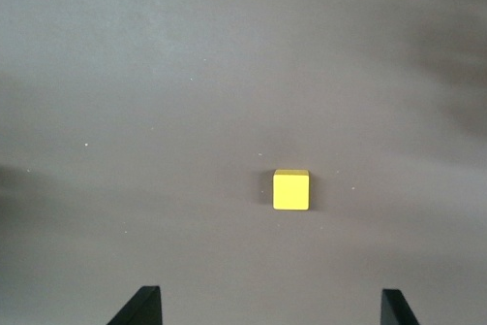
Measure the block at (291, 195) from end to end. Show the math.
Actual size ≈ 5.6 cm
Edges: (291, 170), (291, 210)
Size in the image = 210 - 170 = 40 px
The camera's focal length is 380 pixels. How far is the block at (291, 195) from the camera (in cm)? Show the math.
Distance = focal length × actual size / size in the image = 380 × 5.6 / 40 = 53.2 cm
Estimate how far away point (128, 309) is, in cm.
12.9
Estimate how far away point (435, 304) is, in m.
0.604
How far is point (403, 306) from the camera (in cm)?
13.0
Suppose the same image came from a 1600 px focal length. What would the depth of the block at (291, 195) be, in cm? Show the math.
Distance = focal length × actual size / size in the image = 1600 × 5.6 / 40 = 224.0 cm
